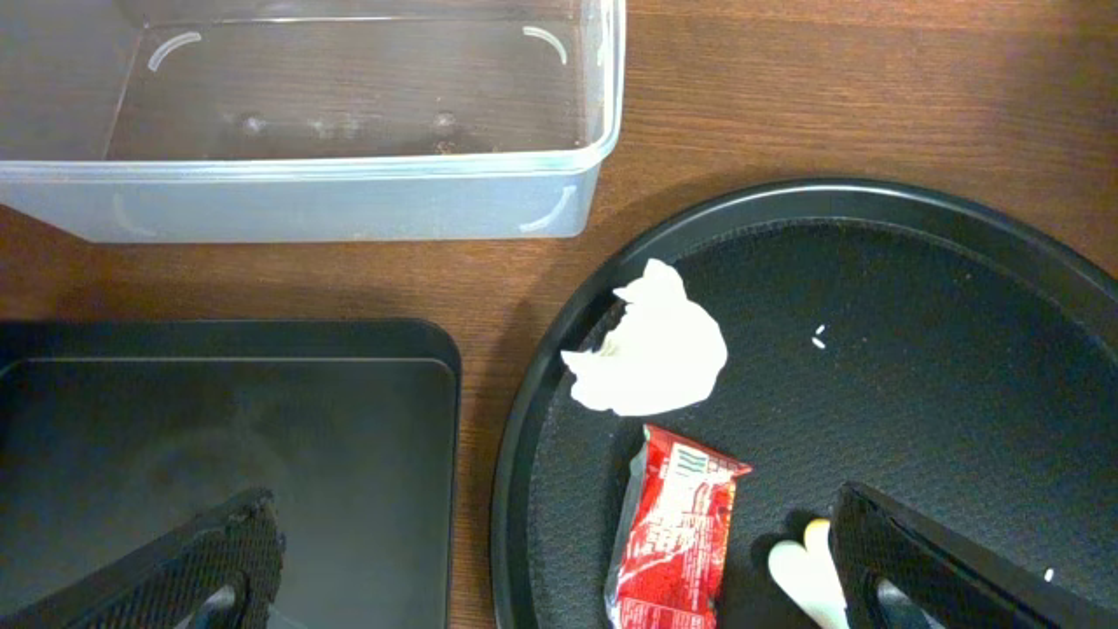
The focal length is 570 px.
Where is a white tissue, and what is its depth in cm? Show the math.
Position in the image: (650, 374)
Edge pixels: (590, 407), (702, 307)
Size in pixels = √((702 - 590)² + (407 - 307)²) = 150 px
Actual size ≈ 7.2 cm
Distance = focal length · actual size / size in pixels = 570 · 7.2 / 150 = 27.4 cm
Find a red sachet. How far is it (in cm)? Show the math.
Position in the image: (673, 530)
Edge pixels: (621, 524), (725, 547)
Size in pixels = √((725 - 621)² + (547 - 524)²) = 107 px
Actual size ≈ 5.0 cm
Distance = focal length · actual size / size in pixels = 570 · 5.0 / 107 = 26.6 cm
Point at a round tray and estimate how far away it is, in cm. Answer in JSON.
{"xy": [949, 407], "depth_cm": 29.2}
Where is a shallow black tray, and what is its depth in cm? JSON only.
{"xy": [165, 416], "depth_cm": 29.5}
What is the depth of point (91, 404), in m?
0.297
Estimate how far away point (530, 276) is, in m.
0.320
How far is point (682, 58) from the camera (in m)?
0.369
